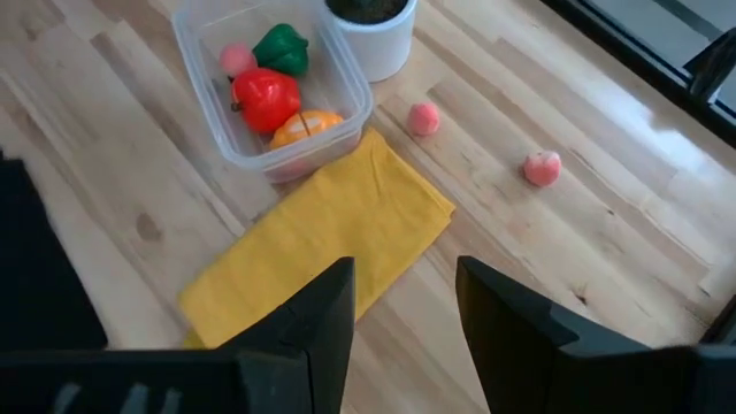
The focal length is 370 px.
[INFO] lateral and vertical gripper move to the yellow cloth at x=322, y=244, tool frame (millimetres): 58 to the left, then 90 down
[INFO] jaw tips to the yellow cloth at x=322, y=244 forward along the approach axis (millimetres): 201
